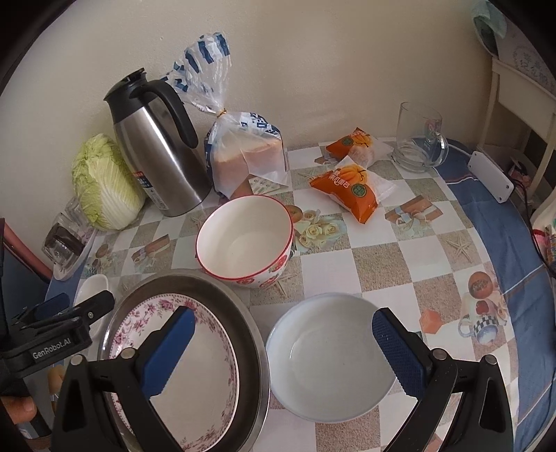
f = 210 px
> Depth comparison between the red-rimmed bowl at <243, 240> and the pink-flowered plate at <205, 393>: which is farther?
The red-rimmed bowl is further.
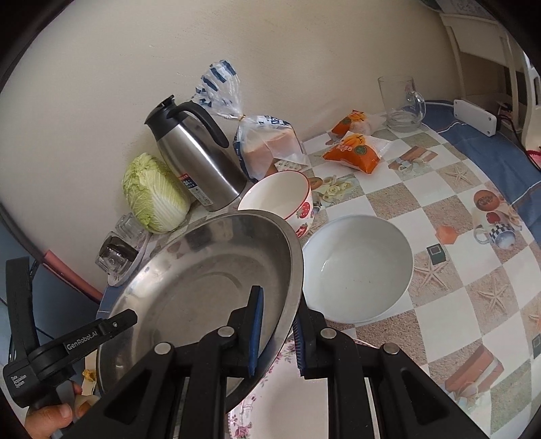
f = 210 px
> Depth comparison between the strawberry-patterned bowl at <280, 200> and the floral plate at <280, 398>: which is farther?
The strawberry-patterned bowl is further.
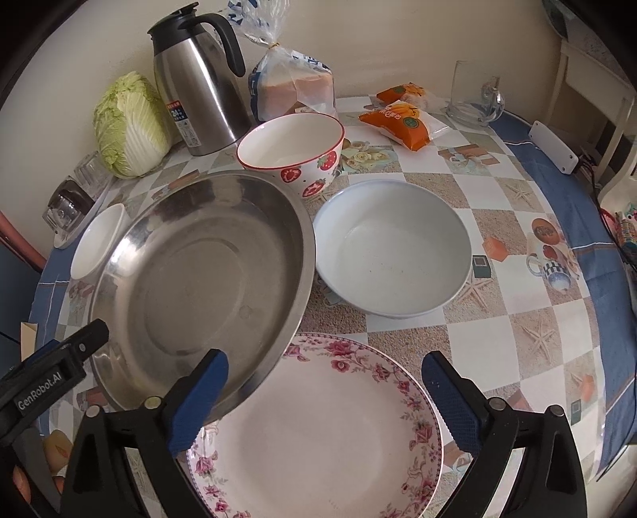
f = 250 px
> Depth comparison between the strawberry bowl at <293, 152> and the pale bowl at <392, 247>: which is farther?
The strawberry bowl is further.
